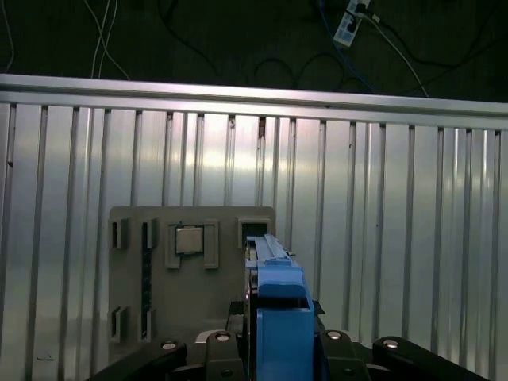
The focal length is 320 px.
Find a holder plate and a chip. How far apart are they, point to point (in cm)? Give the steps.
Holder plate: at (215, 286), depth ≈ 39.4 cm
Chip: at (188, 240), depth ≈ 38.6 cm
Offset in the image plane ≈ 6.7 cm
Depth offset = 39.4 − 38.6 = 0.8 cm
Straight-line distance = √(offset in the image plane² + depth offset²) = √(6.7² + 0.8²) = 6.7 cm
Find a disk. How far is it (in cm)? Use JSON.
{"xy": [278, 318], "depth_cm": 11.3}
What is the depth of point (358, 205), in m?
0.41
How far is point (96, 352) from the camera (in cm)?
39.6
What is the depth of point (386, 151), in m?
0.42
